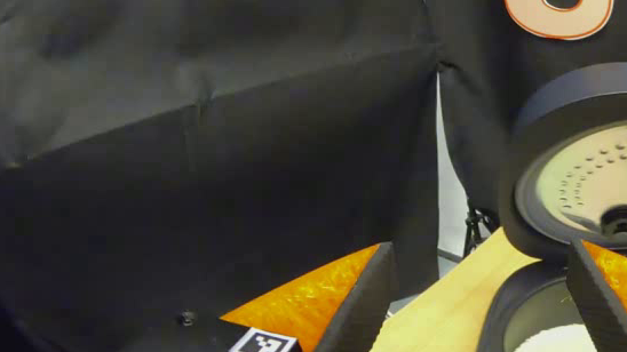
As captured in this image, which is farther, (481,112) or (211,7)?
(481,112)

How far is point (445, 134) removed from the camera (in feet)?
3.632

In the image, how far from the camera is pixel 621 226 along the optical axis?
0.249 metres

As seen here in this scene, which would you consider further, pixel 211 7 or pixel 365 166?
pixel 365 166

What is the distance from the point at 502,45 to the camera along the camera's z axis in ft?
2.720

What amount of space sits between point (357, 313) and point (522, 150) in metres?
0.188

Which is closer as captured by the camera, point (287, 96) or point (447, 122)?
point (287, 96)

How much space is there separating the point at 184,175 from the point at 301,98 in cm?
31.5

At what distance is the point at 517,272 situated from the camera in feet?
1.128

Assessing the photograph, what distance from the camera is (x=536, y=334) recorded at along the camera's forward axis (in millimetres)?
338

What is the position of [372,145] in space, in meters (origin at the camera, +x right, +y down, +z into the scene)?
(0.157, -0.091, 0.960)

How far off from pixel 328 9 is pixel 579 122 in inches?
28.52

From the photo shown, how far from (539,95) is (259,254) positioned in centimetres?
75.1

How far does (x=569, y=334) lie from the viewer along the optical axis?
1.062 feet

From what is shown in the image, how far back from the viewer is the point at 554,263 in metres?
0.329

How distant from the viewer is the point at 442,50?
96.8 centimetres

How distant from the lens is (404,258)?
1246 mm

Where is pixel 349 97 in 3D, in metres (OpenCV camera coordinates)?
(0.084, -0.212, 0.862)

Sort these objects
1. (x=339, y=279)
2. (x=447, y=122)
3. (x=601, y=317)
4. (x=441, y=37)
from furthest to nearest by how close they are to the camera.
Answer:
(x=447, y=122)
(x=441, y=37)
(x=339, y=279)
(x=601, y=317)

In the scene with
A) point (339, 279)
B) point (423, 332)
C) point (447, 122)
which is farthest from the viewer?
point (447, 122)

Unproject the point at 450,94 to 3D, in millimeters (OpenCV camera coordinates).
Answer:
(412, -282, 1026)

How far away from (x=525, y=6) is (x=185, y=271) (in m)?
1.056

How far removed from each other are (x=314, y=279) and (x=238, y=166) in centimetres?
64.7
